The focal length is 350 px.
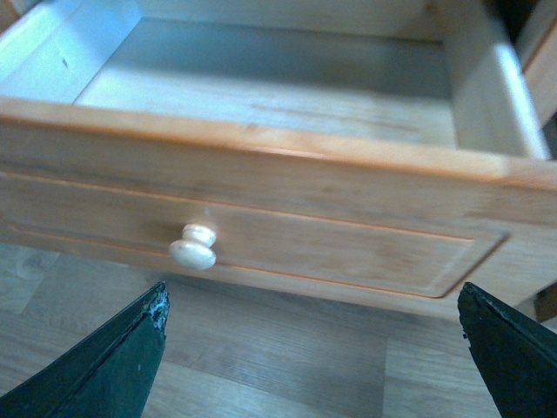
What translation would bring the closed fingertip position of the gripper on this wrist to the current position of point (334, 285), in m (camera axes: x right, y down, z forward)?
(0.027, 0.023, 0.119)

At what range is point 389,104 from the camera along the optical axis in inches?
12.07

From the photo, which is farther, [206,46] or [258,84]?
[206,46]

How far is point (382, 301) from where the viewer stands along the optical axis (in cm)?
22.8

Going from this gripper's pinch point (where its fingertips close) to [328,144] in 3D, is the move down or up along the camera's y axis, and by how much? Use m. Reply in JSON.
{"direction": "up", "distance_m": 0.049}

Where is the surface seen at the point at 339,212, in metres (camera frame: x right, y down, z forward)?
(0.027, -0.001, 0.154)

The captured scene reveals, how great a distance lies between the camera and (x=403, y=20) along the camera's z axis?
1.138 feet

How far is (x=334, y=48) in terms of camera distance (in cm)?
35.4

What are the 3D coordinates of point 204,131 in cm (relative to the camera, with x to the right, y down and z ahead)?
(-2.9, -3.2, 13.6)

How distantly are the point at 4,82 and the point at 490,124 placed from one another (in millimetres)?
332

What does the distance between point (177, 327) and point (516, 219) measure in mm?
470

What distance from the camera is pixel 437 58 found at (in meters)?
0.34

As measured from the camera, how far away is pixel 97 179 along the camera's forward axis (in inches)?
6.63

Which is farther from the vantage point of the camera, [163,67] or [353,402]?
[353,402]

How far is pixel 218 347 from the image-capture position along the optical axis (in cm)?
48.6

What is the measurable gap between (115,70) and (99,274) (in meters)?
0.34

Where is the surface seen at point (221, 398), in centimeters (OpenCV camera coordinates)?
(-7.6, 24.3, 45.2)

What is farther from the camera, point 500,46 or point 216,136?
point 500,46

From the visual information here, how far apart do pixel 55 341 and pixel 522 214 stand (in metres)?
0.59

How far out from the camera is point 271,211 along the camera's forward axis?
0.16 meters

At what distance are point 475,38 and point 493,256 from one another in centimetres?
19.4

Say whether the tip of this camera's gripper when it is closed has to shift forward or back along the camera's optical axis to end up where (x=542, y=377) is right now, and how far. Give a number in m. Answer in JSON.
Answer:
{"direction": "back", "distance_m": 0.032}

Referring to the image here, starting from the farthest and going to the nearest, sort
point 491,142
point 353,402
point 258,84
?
point 353,402, point 258,84, point 491,142

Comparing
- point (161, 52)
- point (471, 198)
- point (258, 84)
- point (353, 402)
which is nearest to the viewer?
point (471, 198)

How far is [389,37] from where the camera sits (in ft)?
1.19

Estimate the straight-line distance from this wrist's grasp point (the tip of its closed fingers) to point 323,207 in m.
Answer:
0.06

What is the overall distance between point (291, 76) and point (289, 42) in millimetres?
58
